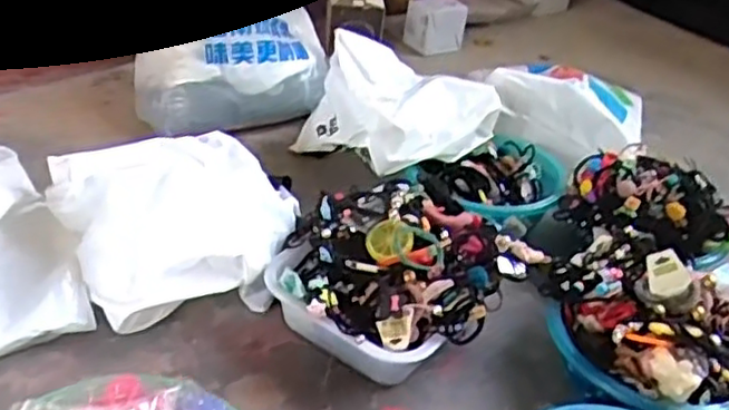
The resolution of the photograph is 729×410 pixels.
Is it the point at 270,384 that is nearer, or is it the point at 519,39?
the point at 270,384

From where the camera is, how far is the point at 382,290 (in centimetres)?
76.5

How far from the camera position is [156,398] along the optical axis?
2.070 ft

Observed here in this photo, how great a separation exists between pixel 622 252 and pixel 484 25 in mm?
1150

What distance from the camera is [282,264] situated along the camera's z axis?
0.844 metres

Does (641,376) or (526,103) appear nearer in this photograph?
(641,376)

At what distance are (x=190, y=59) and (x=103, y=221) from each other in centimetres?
43.6

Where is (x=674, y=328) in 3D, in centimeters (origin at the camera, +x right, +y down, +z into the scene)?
(31.3, 12.4, 75.2)

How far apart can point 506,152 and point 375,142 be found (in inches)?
8.53

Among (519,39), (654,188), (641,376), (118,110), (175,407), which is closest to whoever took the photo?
(175,407)

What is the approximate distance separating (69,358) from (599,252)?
594 mm

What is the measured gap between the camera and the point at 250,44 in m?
1.181

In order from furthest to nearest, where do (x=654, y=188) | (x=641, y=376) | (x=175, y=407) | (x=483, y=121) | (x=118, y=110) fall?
(x=118, y=110), (x=483, y=121), (x=654, y=188), (x=641, y=376), (x=175, y=407)

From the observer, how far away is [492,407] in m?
0.806

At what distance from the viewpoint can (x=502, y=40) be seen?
1849 millimetres

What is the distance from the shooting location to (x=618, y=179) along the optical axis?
0.980 meters

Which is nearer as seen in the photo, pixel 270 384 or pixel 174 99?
pixel 270 384

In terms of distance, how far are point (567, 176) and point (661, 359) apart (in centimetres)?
38.6

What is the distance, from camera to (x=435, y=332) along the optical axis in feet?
2.542

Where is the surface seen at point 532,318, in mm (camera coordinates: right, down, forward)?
(213, 144, 948)

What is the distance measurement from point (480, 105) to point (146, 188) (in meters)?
0.495

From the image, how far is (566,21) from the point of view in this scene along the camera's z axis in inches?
76.25

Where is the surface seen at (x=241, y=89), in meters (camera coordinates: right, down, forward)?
(-0.198, -0.186, 1.199)
